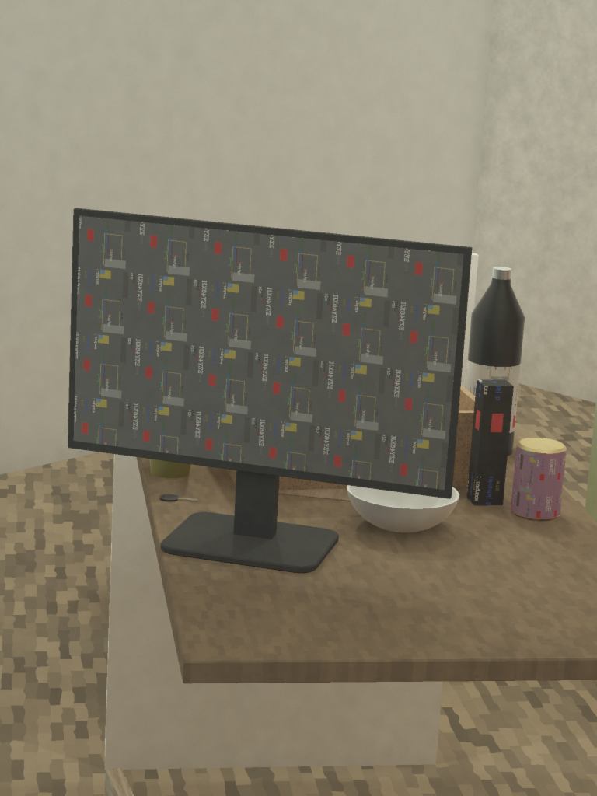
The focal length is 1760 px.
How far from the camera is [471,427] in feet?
8.952

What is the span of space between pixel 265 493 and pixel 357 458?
0.481 feet

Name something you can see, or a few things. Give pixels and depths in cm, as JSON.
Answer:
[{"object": "can", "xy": [538, 479], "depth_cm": 259.1}, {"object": "key", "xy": [175, 498], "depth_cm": 260.7}]

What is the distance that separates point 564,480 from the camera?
5655 mm

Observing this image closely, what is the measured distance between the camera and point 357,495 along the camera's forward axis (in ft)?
8.459

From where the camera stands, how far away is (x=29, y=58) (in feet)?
16.817

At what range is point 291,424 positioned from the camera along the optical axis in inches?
93.52

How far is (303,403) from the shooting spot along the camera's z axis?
2.364m

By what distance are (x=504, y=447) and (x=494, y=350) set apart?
10.83 inches

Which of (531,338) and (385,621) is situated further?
(531,338)

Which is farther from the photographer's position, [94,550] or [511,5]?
[511,5]

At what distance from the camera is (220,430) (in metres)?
2.404

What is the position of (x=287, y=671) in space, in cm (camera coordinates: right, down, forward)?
(-1.3, 31.9, 205.5)

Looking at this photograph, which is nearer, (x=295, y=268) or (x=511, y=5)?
(x=295, y=268)

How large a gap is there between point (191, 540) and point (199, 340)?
274 mm

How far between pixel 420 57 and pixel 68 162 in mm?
1706

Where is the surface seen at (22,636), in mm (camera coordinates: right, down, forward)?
(-653, 564, 4168)

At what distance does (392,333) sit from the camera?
7.578ft
